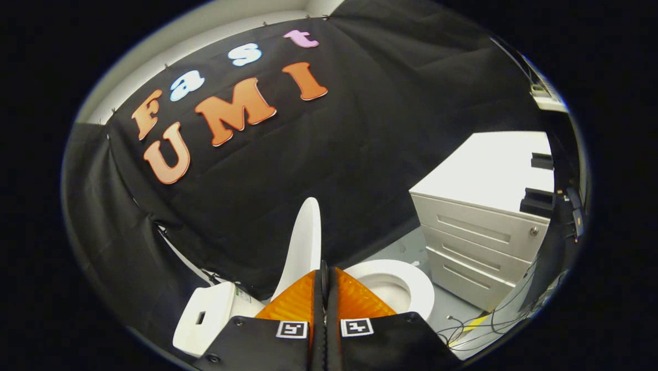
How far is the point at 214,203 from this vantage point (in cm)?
92.4

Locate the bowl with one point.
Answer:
(408, 280)

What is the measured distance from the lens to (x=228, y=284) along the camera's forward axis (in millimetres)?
459

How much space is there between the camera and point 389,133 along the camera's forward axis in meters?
1.151

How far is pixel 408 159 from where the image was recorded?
1224 millimetres

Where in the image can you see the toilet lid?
(303,241)

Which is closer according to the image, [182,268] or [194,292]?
[194,292]

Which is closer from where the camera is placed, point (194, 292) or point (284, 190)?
point (194, 292)

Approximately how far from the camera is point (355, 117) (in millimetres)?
1073

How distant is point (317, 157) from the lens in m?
1.046

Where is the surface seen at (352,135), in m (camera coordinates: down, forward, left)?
(-0.358, 1.085, -0.144)

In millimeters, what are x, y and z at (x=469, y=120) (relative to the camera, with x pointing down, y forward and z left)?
(-497, 828, -885)

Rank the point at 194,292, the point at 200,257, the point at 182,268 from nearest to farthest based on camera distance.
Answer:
1. the point at 194,292
2. the point at 182,268
3. the point at 200,257

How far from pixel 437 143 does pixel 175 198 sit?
1.838m

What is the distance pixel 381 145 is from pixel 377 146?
31 millimetres

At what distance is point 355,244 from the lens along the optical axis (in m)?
1.249

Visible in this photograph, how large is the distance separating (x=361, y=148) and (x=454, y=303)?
3.520 ft

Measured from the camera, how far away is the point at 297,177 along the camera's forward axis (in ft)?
3.390

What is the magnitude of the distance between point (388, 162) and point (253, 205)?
916mm
